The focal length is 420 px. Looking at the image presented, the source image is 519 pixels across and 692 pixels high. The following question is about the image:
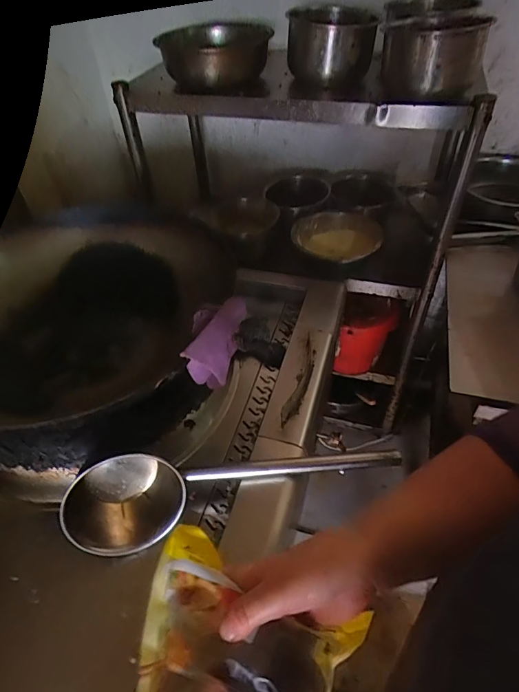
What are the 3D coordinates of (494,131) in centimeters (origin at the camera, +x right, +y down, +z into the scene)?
(61.5, -56.1, 109.1)

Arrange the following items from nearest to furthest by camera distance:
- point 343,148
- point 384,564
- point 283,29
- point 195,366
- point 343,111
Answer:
point 384,564 < point 195,366 < point 343,111 < point 283,29 < point 343,148

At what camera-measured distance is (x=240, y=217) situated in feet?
3.879

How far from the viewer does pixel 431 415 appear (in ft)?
5.081

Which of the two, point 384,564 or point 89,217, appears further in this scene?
point 89,217

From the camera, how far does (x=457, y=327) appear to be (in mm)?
867

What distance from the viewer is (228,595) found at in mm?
336

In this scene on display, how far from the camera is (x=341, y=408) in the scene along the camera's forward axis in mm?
1434

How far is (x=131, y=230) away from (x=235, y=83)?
1.164 ft

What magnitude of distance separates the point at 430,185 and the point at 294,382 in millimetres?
729

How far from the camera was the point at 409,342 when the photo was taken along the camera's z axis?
1179mm

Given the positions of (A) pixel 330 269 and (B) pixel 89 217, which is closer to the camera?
(B) pixel 89 217

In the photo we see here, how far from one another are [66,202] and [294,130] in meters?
0.669

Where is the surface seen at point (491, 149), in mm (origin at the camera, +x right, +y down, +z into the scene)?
(628, -533, 1130)

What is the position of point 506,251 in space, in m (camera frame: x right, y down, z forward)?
(0.606, -0.232, 1.024)

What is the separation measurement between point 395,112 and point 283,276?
1.227 feet

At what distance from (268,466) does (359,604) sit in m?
0.300

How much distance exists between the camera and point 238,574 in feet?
1.142

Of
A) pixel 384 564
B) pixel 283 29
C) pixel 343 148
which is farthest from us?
pixel 343 148

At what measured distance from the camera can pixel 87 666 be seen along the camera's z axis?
1.709ft

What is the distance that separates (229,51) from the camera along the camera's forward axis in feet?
2.557

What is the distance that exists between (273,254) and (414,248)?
340mm

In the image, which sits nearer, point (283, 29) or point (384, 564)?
point (384, 564)
